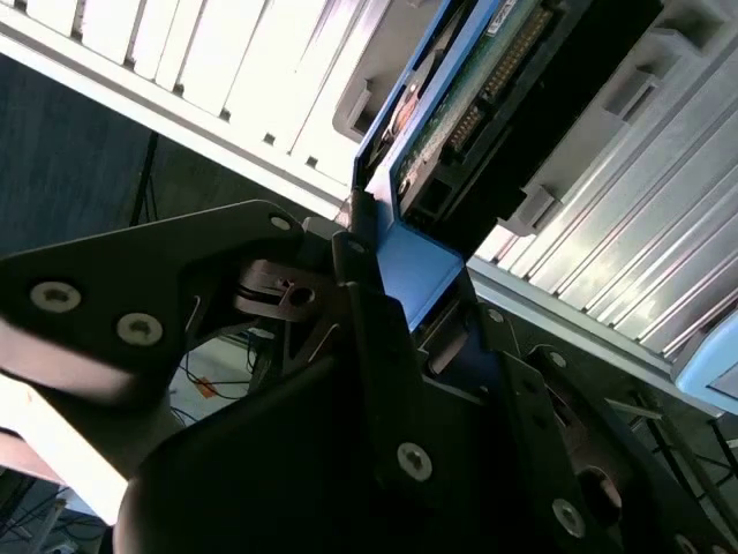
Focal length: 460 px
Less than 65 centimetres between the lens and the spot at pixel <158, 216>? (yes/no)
No
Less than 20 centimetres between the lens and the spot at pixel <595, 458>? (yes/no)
Yes
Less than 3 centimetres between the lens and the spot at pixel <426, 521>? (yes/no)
No
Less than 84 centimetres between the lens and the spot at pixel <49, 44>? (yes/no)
Yes
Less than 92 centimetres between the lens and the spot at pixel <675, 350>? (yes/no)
Yes
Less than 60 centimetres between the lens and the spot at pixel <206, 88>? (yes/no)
Yes
